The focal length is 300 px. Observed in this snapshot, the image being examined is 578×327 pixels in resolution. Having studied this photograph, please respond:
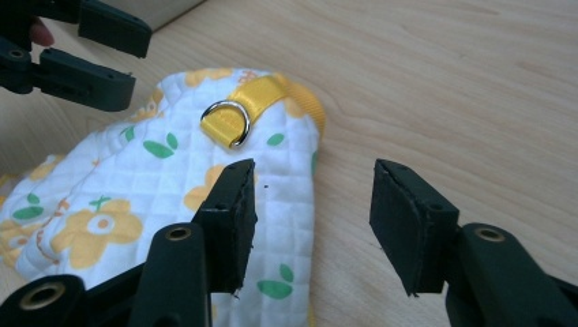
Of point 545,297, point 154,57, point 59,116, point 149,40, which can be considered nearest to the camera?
point 545,297

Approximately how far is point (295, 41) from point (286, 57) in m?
0.023

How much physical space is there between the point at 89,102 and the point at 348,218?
0.152 m

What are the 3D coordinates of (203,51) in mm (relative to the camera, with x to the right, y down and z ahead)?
(-80, -106, 278)

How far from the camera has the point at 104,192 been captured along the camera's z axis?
12.3 centimetres

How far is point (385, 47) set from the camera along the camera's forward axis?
0.787 feet

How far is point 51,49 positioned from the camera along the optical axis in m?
0.144

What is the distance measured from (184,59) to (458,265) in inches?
10.88

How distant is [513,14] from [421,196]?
257 millimetres

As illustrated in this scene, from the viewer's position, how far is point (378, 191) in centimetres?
9.2

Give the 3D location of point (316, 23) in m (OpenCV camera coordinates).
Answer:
(0.026, -0.129, 0.274)

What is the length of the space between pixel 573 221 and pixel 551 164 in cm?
3.4

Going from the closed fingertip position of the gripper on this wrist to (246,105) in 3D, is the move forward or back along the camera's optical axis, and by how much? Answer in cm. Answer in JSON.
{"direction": "forward", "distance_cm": 2.3}

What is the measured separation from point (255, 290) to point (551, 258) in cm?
13.5

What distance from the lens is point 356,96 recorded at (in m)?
0.213

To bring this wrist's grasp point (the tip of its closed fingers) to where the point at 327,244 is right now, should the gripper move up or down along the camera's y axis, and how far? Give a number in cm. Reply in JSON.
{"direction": "down", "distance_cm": 3.6}

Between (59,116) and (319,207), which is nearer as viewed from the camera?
(319,207)

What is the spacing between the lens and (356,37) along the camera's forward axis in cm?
25.3

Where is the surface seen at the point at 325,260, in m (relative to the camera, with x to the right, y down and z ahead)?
(0.019, 0.050, 0.150)

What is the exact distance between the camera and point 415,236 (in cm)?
7.1

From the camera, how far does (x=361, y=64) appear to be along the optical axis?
9.14 inches

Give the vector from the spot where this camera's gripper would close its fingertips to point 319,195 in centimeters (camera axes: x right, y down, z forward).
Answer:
(0.9, 1.2, 6.0)

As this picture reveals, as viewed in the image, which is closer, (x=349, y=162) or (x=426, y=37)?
(x=349, y=162)

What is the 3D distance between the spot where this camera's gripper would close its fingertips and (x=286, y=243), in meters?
0.027

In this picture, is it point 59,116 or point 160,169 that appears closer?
point 160,169

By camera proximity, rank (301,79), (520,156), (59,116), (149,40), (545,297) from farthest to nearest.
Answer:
(59,116)
(301,79)
(149,40)
(520,156)
(545,297)

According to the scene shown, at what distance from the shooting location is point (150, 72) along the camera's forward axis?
272 mm
